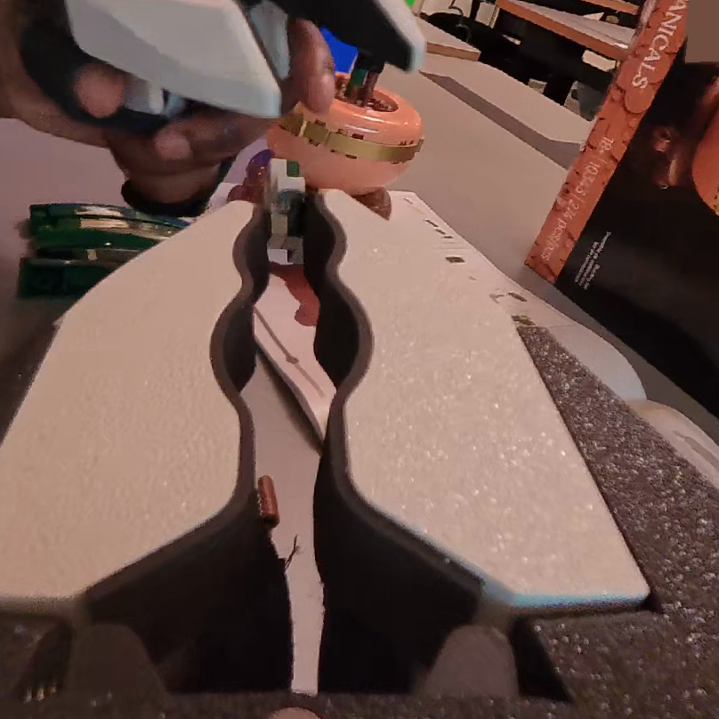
Let me know the depth of the spot at pixel (x=4, y=545). (Unit: cm) Digits only. -> 6.8
Please compare the spot at pixel (x=366, y=326) and the spot at pixel (x=640, y=254) and say which is nearer to the camera. -> spot at pixel (x=366, y=326)
The spot at pixel (x=257, y=46) nearer to the lens than the spot at pixel (x=582, y=593)? Reply YES or NO. -> NO.
For this photo, is the spot at pixel (x=416, y=374) or the spot at pixel (x=64, y=628) closer to the camera? -> spot at pixel (x=64, y=628)
Say how far the spot at pixel (x=4, y=545) is from the spot at pixel (x=257, y=46). (Unit: cm) Digits only. -> 10.3
Distance of the spot at pixel (x=366, y=326) relative to the spot at pixel (x=416, y=374) (cm)? Digits only. -> 1.0
